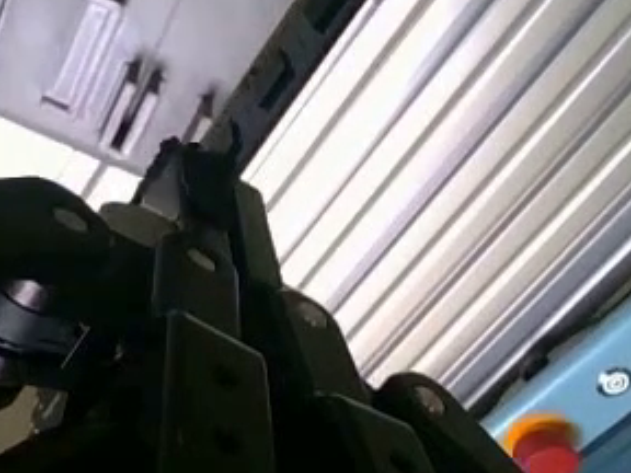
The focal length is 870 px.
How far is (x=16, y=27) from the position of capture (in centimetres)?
35.9

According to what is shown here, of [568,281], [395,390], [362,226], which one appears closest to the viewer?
[395,390]

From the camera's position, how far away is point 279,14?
0.370 meters

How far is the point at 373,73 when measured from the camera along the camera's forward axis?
0.397m

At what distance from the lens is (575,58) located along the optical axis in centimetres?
40.4

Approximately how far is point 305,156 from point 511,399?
161mm

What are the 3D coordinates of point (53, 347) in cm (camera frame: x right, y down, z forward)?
(-3.2, 1.4, 10.4)

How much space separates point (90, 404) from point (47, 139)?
0.316 m

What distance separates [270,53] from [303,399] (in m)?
0.077

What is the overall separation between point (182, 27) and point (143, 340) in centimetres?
29.2

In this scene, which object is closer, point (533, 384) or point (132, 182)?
point (132, 182)

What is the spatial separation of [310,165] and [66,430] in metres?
0.335

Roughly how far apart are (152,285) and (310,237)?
0.326 meters

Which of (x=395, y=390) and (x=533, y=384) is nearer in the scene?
(x=395, y=390)

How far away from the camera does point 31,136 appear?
15.46 inches

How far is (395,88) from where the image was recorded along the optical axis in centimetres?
40.2

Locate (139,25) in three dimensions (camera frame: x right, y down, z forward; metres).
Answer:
(-0.076, -0.091, 0.366)

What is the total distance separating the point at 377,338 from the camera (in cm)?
46.6

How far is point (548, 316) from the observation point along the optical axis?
0.471m

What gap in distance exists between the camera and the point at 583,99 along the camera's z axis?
0.414m

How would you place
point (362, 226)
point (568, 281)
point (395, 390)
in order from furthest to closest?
point (568, 281) > point (362, 226) > point (395, 390)

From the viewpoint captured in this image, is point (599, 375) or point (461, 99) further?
point (599, 375)

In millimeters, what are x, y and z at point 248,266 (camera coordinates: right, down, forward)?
(-10, 4, 131)
